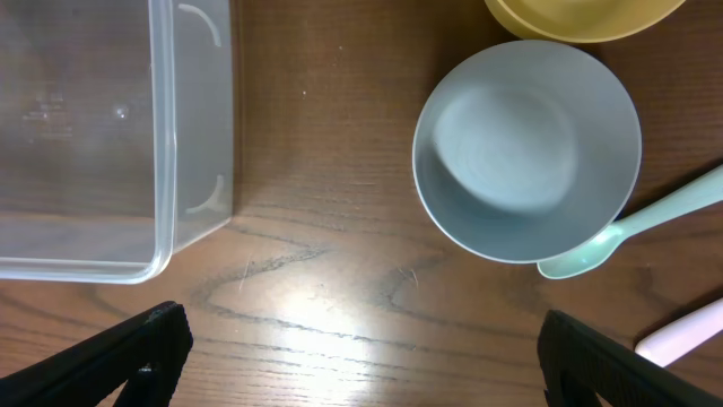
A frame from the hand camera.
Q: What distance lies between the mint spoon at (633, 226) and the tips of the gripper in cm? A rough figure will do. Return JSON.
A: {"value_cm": 23}
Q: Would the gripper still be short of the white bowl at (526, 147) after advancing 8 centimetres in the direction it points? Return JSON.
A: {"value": true}
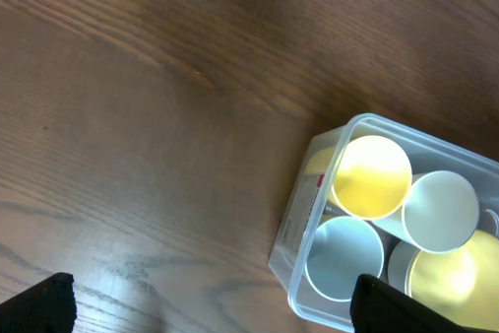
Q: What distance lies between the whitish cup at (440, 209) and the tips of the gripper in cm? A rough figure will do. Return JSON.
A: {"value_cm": 30}
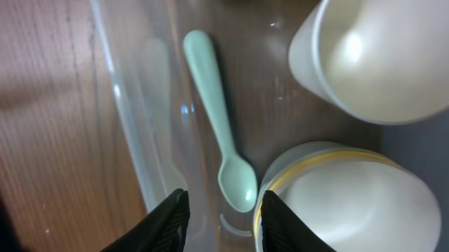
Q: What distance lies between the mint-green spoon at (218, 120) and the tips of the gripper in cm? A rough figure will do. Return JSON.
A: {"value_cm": 11}
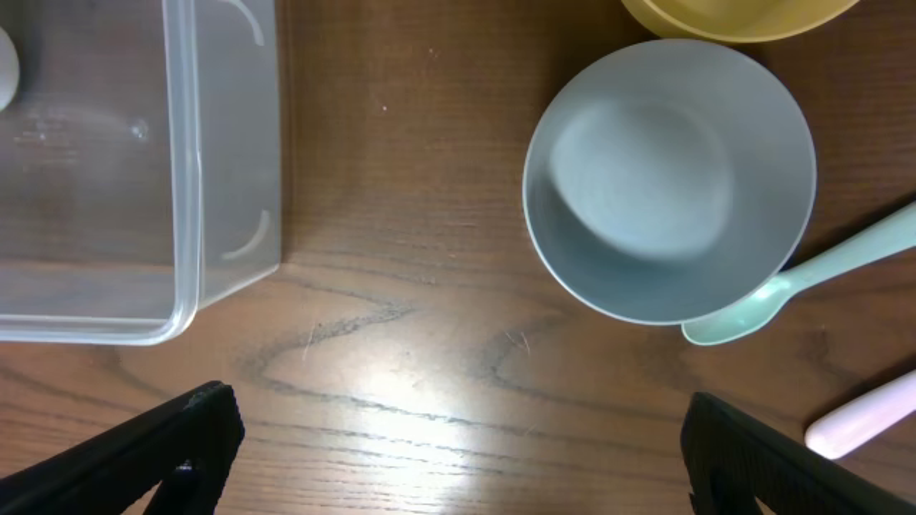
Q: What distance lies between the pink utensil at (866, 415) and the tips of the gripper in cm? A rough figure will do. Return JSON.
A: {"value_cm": 26}
